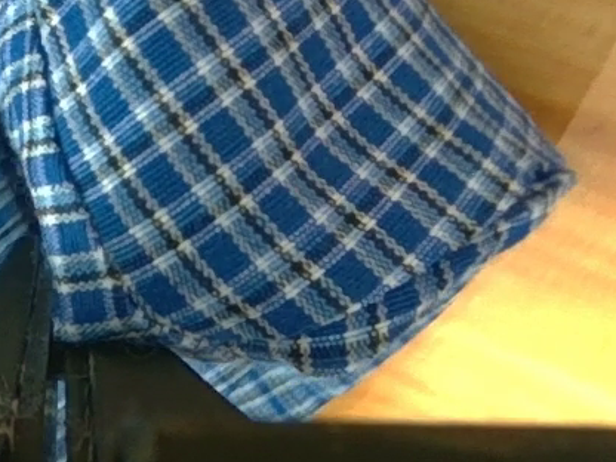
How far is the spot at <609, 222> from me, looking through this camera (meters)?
The estimated depth of the spot at <609, 222> from the camera is 0.153 m.
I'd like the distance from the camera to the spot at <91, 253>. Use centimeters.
The range from the camera to the spot at <91, 253> is 11.2 cm.
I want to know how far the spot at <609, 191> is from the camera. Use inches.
The spot at <609, 191> appears at a camera distance of 5.9 in.
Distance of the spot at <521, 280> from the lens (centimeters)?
The range from the camera to the spot at <521, 280> is 16.6 cm.
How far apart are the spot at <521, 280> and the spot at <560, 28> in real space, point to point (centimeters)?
Going straight from the spot at <521, 280> to the spot at <560, 28> covers 4.7 cm.
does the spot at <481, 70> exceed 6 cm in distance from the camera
yes
